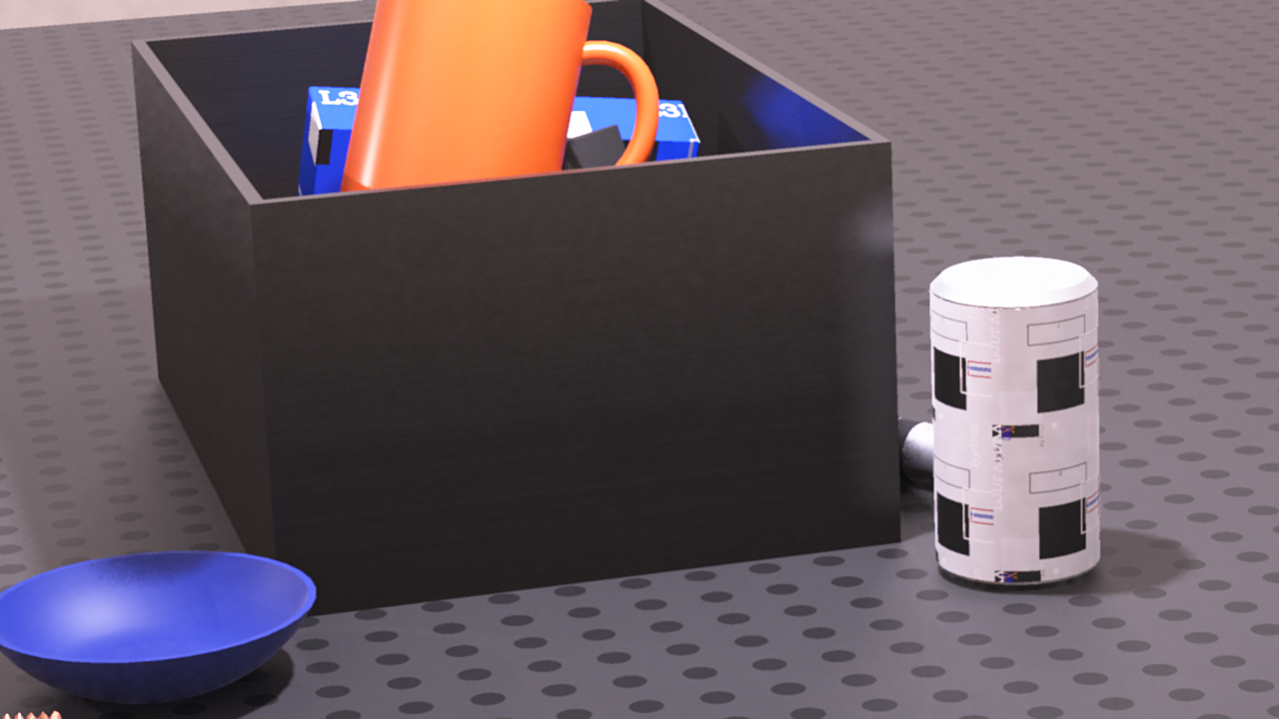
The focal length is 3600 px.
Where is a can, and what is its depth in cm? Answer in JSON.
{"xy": [1015, 422], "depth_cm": 140.6}
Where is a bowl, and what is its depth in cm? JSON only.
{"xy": [152, 623], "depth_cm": 141.4}
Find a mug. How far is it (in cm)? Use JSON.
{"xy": [480, 91], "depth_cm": 146.4}
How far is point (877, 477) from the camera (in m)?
1.483
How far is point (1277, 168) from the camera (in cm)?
212.9
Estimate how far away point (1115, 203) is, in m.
2.061
